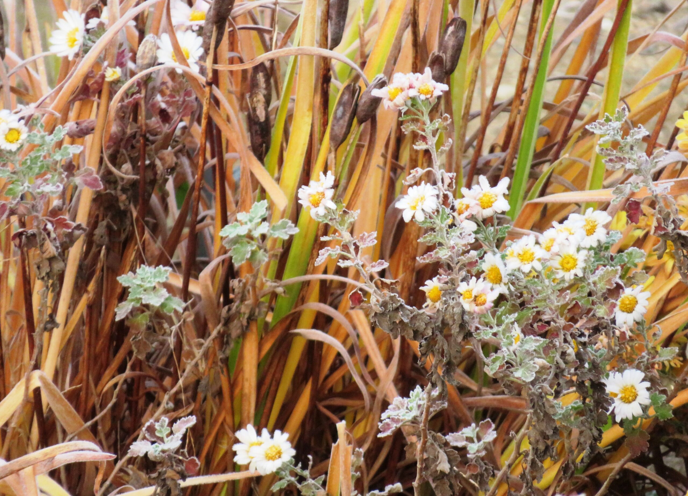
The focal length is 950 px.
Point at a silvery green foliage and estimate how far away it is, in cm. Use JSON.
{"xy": [254, 234], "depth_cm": 76.4}
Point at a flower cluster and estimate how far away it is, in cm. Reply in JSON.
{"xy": [410, 90], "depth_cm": 72.6}
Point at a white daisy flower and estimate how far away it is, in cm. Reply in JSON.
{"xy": [628, 393], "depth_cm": 74.4}
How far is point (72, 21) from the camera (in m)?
0.881
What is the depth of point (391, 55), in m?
0.882
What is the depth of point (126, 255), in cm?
89.4
